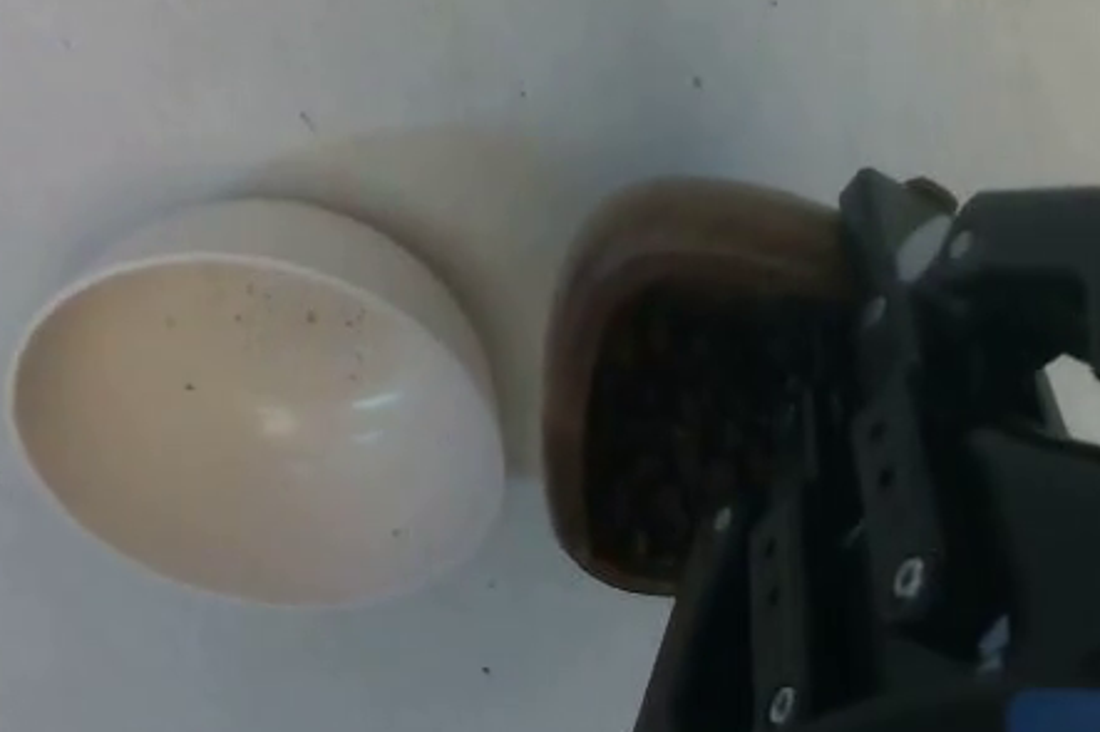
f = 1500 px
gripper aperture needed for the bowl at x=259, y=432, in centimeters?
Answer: 11.5 centimeters
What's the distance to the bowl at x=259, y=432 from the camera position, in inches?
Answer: 16.7 inches
